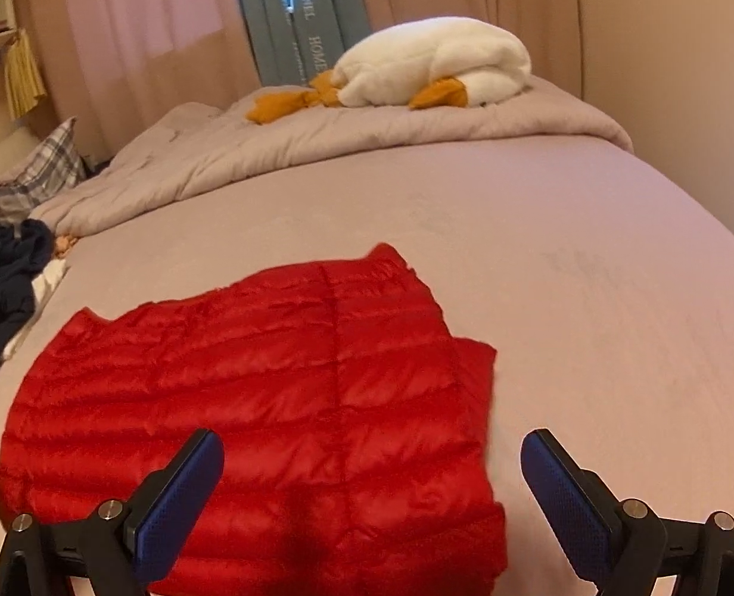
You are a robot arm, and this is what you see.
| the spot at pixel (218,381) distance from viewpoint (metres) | 0.20 |
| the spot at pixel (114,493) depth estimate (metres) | 0.16 |
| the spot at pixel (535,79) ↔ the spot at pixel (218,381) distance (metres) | 1.11 |
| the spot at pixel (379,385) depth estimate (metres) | 0.19 |
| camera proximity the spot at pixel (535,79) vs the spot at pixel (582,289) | spot at pixel (582,289) |
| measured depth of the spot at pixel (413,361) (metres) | 0.20 |
